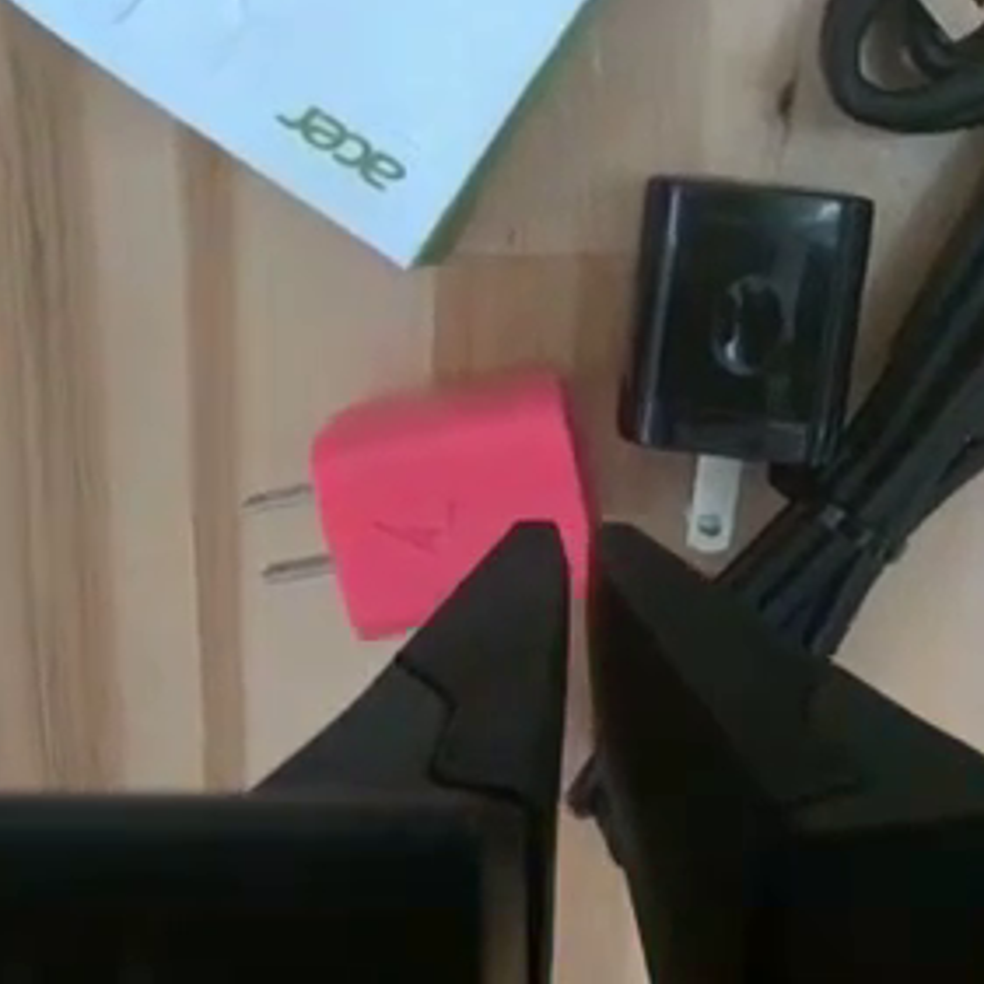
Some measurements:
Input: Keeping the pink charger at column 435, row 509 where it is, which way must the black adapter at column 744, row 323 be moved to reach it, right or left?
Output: left
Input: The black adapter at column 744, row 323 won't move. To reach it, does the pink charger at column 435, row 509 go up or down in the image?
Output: up
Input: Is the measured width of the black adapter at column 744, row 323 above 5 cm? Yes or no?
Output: No.
